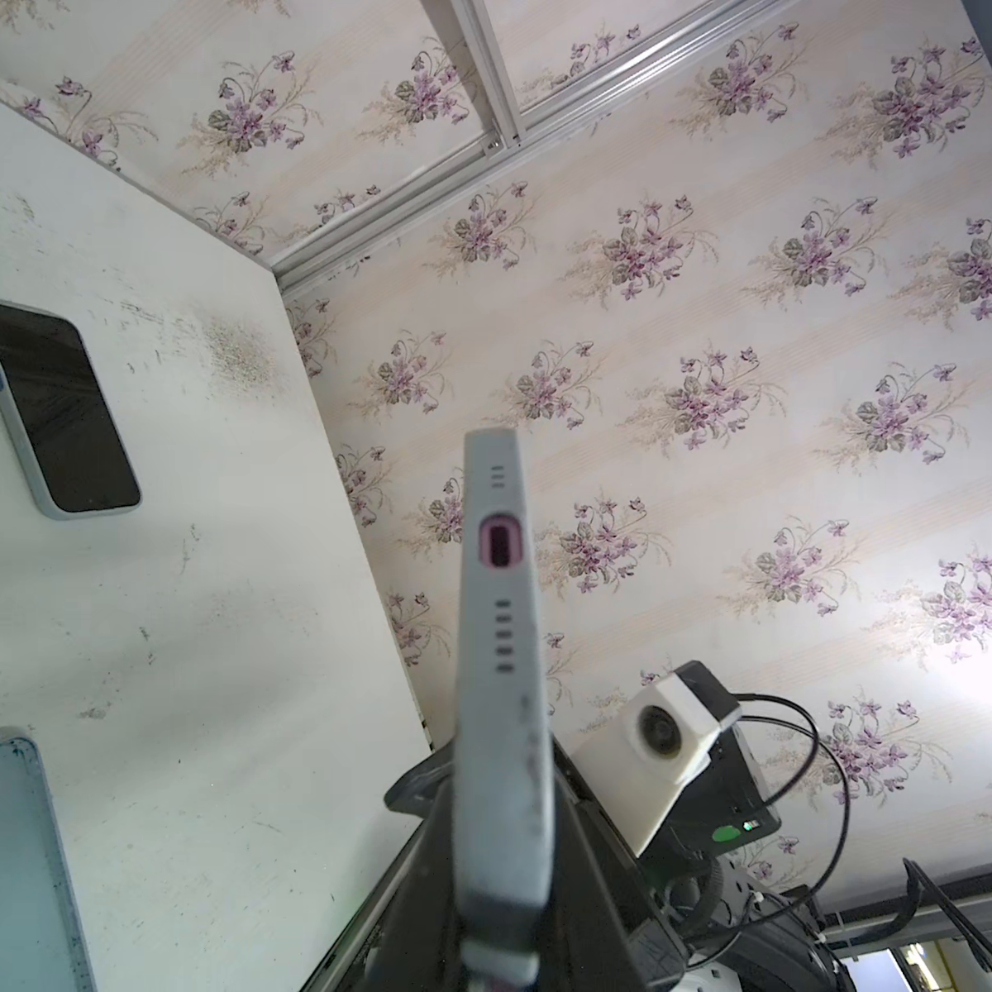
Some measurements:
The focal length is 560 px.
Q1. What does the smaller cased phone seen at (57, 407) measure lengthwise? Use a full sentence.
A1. The actual length of the smaller cased phone seen at (57, 407) is close to 151mm.

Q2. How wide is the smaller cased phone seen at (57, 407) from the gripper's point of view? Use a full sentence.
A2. The smaller cased phone seen at (57, 407) is approximately 73mm in width.

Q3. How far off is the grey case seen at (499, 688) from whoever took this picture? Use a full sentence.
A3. The grey case seen at (499, 688) appears at a camera distance of 71mm.

